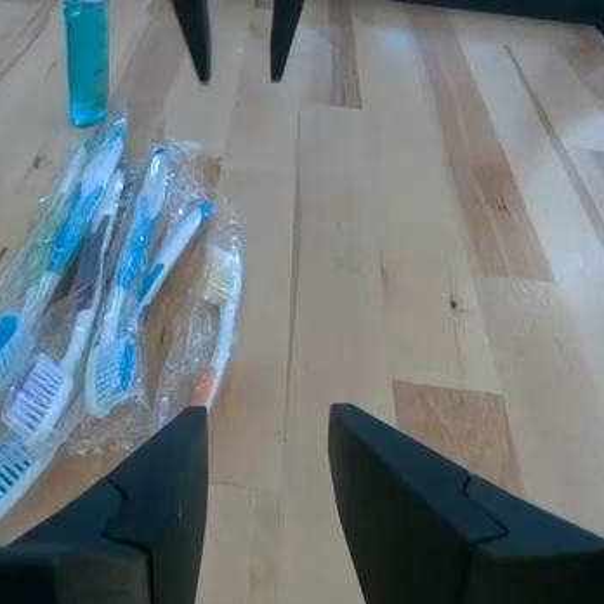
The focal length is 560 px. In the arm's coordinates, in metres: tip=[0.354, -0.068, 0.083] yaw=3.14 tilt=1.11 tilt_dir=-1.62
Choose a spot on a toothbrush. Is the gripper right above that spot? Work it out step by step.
Toothbrush: pixel (39, 400)
Spot straight below the gripper: (231, 580)
Offset right in the image ≈ -0.065 m
Offset up in the image ≈ 0.045 m
Image right, in the arm's axes = (cos(yaw), sin(yaw)) = (cos(3.14), sin(3.14)) = (-1.000, 0.002)
Image up, in the arm's axes = (-sin(yaw), cos(yaw)) = (-0.002, -1.000)
Move = offset right × image right + offset up × image up = -0.065 × (-1.000, 0.002) + 0.045 × (-0.002, -1.000) = (0.065, -0.045) m
Target = tip + move = (0.354, -0.068) + (0.065, -0.045) = (0.419, -0.113) m
Length of the move = √(0.065² + (-0.045)²) = 0.079 m
Lined up (within 0.02 m)? 0.079 ≥ 0.02, so no
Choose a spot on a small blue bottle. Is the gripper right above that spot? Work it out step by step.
Small blue bottle: pixel (98, 66)
Spot straight below the gripper: (231, 580)
Offset right in the image ≈ -0.077 m
Offset up in the image ≈ 0.263 m
Image right, in the arm's axes = (cos(yaw), sin(yaw)) = (cos(3.14), sin(3.14)) = (-1.000, 0.002)
Image up, in the arm's axes = (-sin(yaw), cos(yaw)) = (-0.002, -1.000)
Move = offset right × image right + offset up × image up = -0.077 × (-1.000, 0.002) + 0.263 × (-0.002, -1.000) = (0.076, -0.263) m
Target = tip + move = (0.354, -0.068) + (0.076, -0.263) = (0.430, -0.331) m
Length of the move = √(0.076² + (-0.263)²) = 0.274 m
Lined up (within 0.02 m)? 0.274 ≥ 0.02, so no
